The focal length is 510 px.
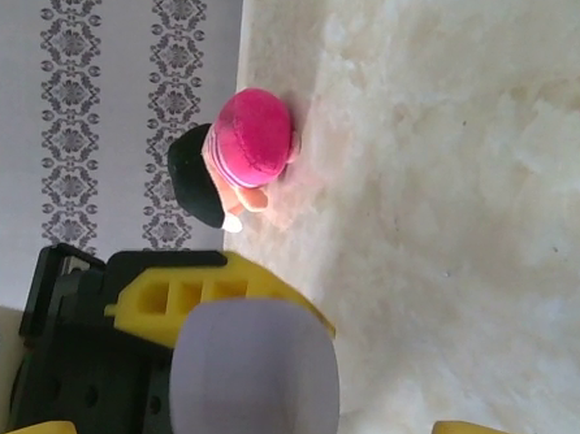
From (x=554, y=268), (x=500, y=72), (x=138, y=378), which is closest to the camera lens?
(x=138, y=378)

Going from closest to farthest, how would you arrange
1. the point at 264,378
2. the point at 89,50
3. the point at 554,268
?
the point at 264,378, the point at 554,268, the point at 89,50

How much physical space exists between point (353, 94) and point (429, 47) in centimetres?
8.9

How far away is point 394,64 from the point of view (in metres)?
0.35

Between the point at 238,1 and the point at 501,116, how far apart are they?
0.53 m

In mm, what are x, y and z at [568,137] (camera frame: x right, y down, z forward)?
(119, -34, 231)

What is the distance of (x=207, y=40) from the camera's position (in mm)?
695

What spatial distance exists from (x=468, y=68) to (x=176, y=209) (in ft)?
1.67

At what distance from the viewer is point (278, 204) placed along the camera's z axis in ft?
1.72

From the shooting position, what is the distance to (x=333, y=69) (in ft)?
1.41

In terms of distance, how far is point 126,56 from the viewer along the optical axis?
66.0cm

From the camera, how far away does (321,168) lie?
443 mm

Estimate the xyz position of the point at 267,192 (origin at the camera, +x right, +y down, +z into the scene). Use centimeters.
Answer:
(-2.5, -2.5, 55.4)

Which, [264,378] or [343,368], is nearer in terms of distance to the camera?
[264,378]

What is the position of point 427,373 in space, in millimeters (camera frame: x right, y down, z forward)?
(82, 94, 306)

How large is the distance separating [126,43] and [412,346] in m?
0.54

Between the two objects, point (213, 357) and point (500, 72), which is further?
point (500, 72)

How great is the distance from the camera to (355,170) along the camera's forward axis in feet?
1.28

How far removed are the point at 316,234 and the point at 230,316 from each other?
32.5 cm

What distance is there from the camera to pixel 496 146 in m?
0.27

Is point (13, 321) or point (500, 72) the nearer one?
point (13, 321)

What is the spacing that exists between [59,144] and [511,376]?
1.944ft

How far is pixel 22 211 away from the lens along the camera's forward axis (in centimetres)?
64.4
